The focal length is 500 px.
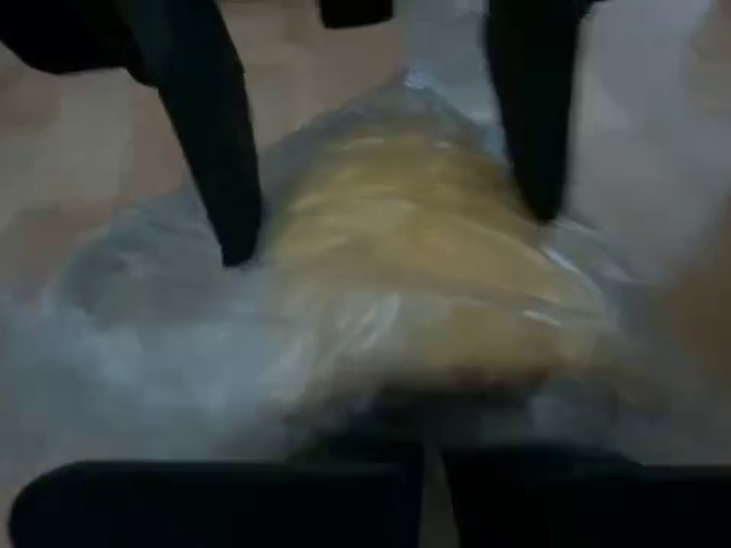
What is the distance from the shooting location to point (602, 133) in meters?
0.279

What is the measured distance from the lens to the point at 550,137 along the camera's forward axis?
12.4cm

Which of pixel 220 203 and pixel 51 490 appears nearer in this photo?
pixel 51 490

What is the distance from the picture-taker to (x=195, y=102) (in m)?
0.124

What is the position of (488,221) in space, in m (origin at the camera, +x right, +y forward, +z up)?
(0.032, 0.128, 0.014)

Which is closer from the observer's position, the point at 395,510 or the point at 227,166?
the point at 395,510

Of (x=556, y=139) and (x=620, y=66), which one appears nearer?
(x=556, y=139)

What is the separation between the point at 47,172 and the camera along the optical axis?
0.894ft

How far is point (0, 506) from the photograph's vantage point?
0.481 feet

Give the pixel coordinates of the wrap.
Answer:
(416, 251)

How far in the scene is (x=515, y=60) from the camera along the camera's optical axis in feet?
0.392

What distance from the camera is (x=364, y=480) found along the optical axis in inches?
1.32

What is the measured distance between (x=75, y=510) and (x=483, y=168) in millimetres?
122

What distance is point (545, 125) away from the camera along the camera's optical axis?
123mm

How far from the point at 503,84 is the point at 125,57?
9.6 cm

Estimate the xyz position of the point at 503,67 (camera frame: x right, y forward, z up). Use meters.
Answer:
(0.035, 0.125, 0.053)

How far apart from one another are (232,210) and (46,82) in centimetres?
30.9
